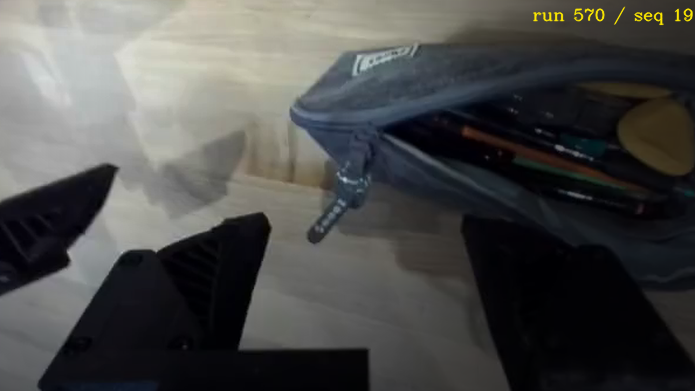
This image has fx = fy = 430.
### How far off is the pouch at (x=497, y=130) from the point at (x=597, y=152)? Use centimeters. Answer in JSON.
{"result_cm": 5.0}

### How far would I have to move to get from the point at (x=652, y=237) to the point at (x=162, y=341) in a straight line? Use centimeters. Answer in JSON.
{"result_cm": 22.1}

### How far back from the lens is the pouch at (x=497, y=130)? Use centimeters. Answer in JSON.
{"result_cm": 22.5}

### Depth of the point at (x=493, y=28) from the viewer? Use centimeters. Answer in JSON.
{"result_cm": 25.4}

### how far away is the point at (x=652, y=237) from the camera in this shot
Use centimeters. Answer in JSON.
{"result_cm": 20.7}

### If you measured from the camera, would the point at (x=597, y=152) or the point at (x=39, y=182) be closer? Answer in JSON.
{"result": "point at (x=597, y=152)"}

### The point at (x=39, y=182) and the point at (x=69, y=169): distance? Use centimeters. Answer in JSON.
{"result_cm": 4.3}

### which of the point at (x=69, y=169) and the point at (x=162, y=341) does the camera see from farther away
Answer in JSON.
{"result": "point at (x=69, y=169)"}

